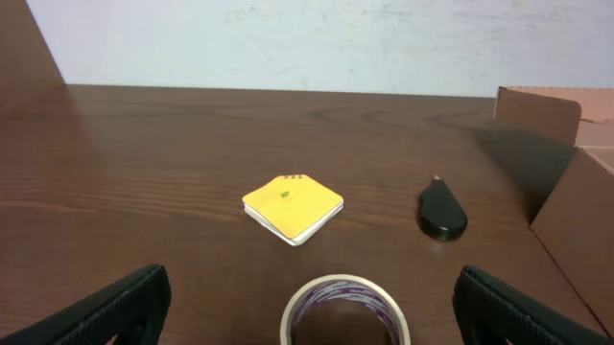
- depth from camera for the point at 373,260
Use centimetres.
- about 29.4 cm
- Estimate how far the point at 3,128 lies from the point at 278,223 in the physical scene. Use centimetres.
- about 49.9 cm
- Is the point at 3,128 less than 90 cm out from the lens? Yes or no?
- yes
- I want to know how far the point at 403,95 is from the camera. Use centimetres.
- about 59.6 cm
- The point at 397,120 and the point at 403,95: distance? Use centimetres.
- about 10.5 cm
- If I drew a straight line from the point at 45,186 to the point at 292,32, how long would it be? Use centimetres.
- about 43.0 cm
